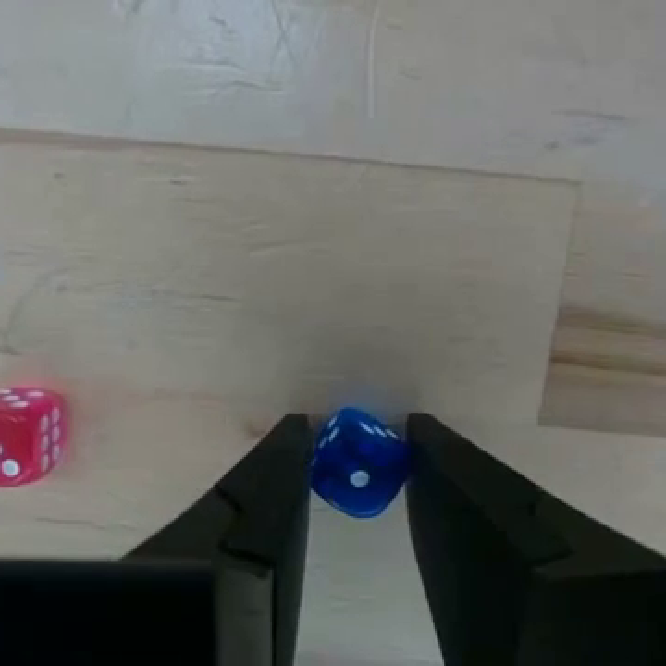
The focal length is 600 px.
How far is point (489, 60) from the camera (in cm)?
9.7
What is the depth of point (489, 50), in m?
0.097
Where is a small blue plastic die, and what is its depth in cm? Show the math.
Location: (363, 454)
Edge pixels: (318, 438), (398, 491)
Apparent size = √((398 − 318)² + (491 − 438)²) = 96 px
Physical size ≈ 1.6 cm
Depth = focal length × physical size / apparent size = 600 × 1.6 / 96 = 10.0 cm
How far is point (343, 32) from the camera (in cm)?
9.7
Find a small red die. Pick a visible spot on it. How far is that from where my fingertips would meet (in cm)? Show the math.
Where the fingertips would meet: pixel (359, 437), depth ≈ 10.9 cm
Small red die: pixel (13, 419), depth ≈ 10.0 cm
Ahead = object depth − fingertip depth = 10.0 − 10.9 = -0.9 cm
Right of the fingertips ≈ -5.8 cm
Down from the fingertips ≈ -0.4 cm
Distance = √(ahead² + right² + down²) = √((-0.9)² + (-5.8)² + (-0.4)²) = 5.9 cm
